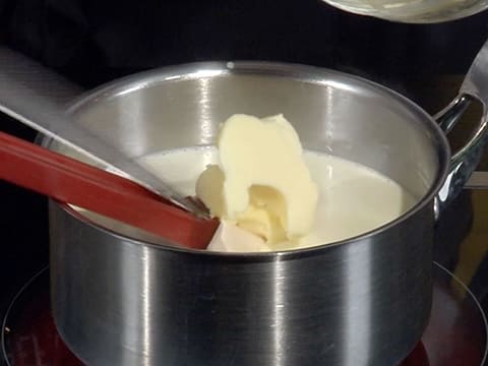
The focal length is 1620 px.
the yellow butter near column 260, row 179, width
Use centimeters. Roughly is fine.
4
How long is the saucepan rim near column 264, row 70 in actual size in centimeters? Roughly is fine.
19
